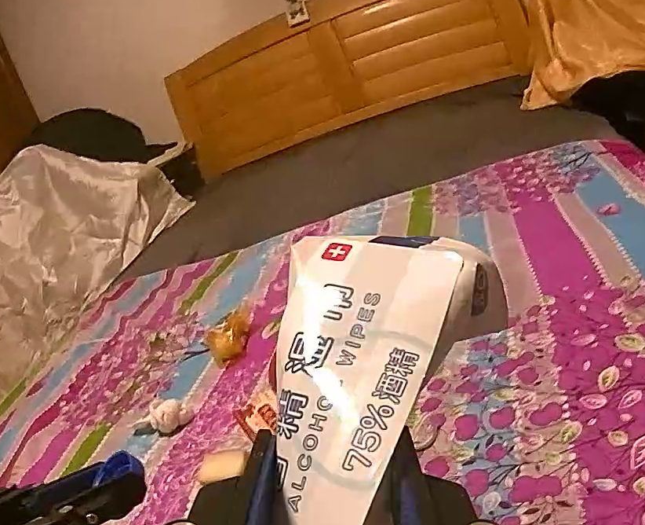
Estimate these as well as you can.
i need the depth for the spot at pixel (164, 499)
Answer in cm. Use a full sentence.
The spot at pixel (164, 499) appears at a camera distance of 45.6 cm.

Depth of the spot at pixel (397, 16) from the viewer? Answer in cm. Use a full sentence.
The camera sees the spot at pixel (397, 16) at a depth of 168.7 cm.

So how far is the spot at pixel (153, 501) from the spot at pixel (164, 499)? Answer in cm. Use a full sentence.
The direct distance between the spot at pixel (153, 501) and the spot at pixel (164, 499) works out to 1.6 cm.

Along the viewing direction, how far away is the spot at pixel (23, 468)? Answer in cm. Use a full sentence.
The z-distance from the camera to the spot at pixel (23, 468) is 62.9 cm.

